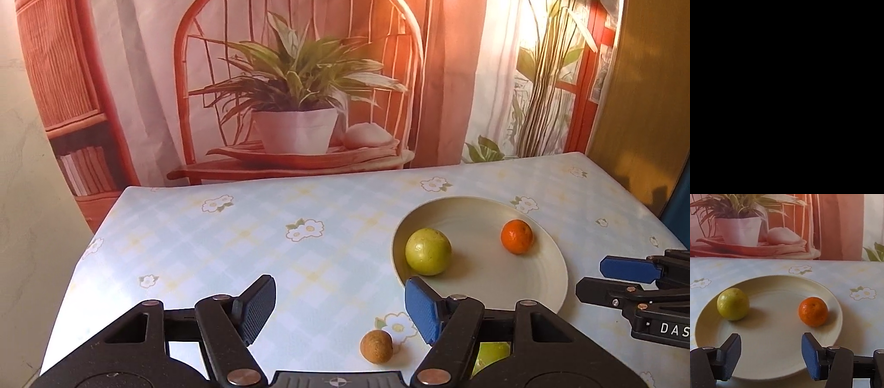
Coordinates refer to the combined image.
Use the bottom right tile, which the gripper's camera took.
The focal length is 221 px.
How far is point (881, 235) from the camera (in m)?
0.489
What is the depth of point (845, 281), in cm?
37.0
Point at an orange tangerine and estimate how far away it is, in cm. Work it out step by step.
Pixel: (813, 312)
Endpoints: (808, 297), (818, 326)
Apparent size = √((818 − 808)² + (326 − 297)²) = 31 px
Actual size ≈ 4.0 cm
Distance from the camera = focal length × actual size / apparent size = 221 × 4.0 / 31 = 28.5 cm
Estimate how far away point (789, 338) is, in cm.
27.4
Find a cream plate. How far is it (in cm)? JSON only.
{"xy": [781, 363], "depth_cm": 24.4}
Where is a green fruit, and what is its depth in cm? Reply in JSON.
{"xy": [733, 304], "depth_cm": 29.8}
